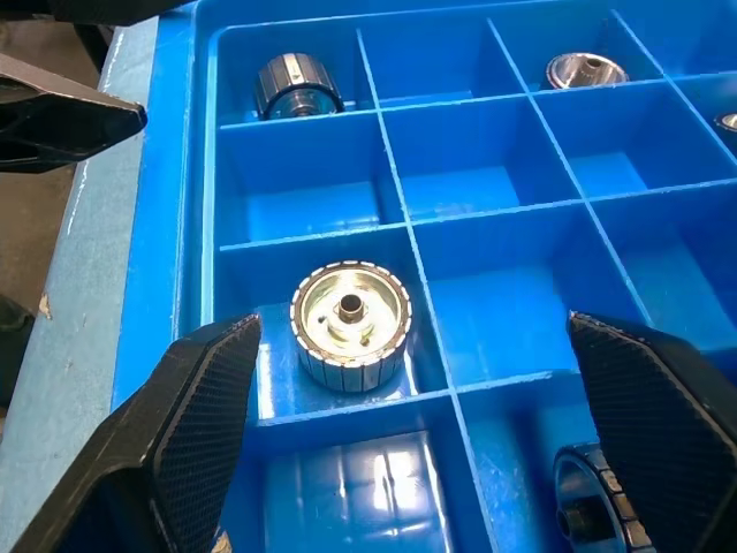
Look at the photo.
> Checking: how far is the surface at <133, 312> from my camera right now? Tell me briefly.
The surface at <133, 312> sits 10.6 cm from the camera.
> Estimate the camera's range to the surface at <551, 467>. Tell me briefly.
Relative to the camera, the surface at <551, 467> sits at a depth of 13.3 cm.
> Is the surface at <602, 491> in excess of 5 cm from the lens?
Yes.
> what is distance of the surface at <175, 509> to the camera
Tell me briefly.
The estimated depth of the surface at <175, 509> from the camera is 6.1 cm.
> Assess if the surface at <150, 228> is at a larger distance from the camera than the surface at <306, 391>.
No.
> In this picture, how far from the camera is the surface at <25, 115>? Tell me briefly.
The camera sees the surface at <25, 115> at a depth of 10.1 cm.
